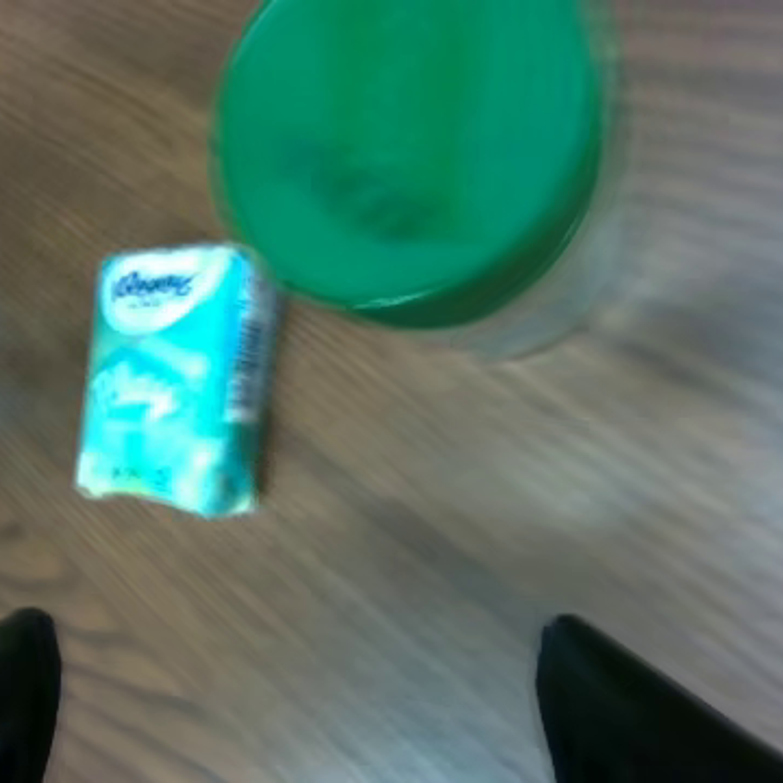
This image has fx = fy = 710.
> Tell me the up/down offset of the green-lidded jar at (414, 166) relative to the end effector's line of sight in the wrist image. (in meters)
You need 0.057 meters up.
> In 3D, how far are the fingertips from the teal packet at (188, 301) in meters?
roughly 0.120 meters
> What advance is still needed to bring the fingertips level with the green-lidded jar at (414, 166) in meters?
0.040 meters in the pointing direction.
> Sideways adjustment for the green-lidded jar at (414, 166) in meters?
It's 0.017 meters right.
